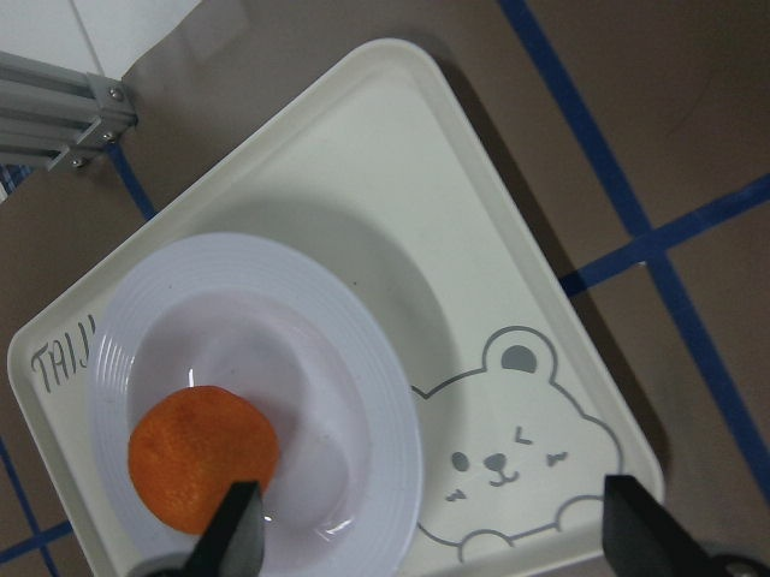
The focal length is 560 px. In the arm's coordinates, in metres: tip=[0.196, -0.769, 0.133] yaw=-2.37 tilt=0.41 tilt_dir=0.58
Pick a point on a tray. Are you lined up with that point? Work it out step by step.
Tray: pixel (369, 174)
Spot straight below the gripper: (510, 396)
Error right in the image ≈ -0.069 m
Error up in the image ≈ 0.112 m
Image right, in the arm's axes = (cos(yaw), sin(yaw)) = (cos(-2.37), sin(-2.37)) = (-0.717, -0.697)
Image up, in the arm's axes = (-sin(yaw), cos(yaw)) = (0.697, -0.717)
Move = error right × image right + error up × image up = -0.069 × (-0.717, -0.697) + 0.112 × (0.697, -0.717) = (0.128, -0.032) m
New position = tip + move = (0.196, -0.769) + (0.128, -0.032) = (0.324, -0.801) m
Length of the move = √(0.128² + (-0.032)²) = 0.132 m
Lined up (within 0.02 m)? 0.132 ≥ 0.02, so no
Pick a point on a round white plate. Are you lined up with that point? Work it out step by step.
Round white plate: pixel (236, 313)
Spot straight below the gripper: (510, 396)
Error right in the image ≈ -0.154 m
Error up in the image ≈ 0.040 m
Image right, in the arm's axes = (cos(yaw), sin(yaw)) = (cos(-2.37), sin(-2.37)) = (-0.717, -0.697)
Image up, in the arm's axes = (-sin(yaw), cos(yaw)) = (0.697, -0.717)
Move = error right × image right + error up × image up = -0.154 × (-0.717, -0.697) + 0.040 × (0.697, -0.717) = (0.138, 0.079) m
New position = tip + move = (0.196, -0.769) + (0.138, 0.079) = (0.334, -0.690) m
Length of the move = √(0.138² + 0.079²) = 0.159 m
Lined up (within 0.02 m)? 0.159 ≥ 0.02, so no
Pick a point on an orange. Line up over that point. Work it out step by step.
Orange: pixel (205, 439)
Spot straight below the gripper: (510, 396)
Error right in the image ≈ -0.150 m
Error up in the image ≈ -0.023 m
Image right, in the arm's axes = (cos(yaw), sin(yaw)) = (cos(-2.37), sin(-2.37)) = (-0.717, -0.697)
Image up, in the arm's axes = (-sin(yaw), cos(yaw)) = (0.697, -0.717)
Move = error right × image right + error up × image up = -0.150 × (-0.717, -0.697) + (-0.023) × (0.697, -0.717) = (0.092, 0.121) m
New position = tip + move = (0.196, -0.769) + (0.092, 0.121) = (0.288, -0.648) m
Length of the move = √(0.092² + 0.121²) = 0.152 m
Lined up before moving (within 0.02 m)? 0.152 ≥ 0.02, so no
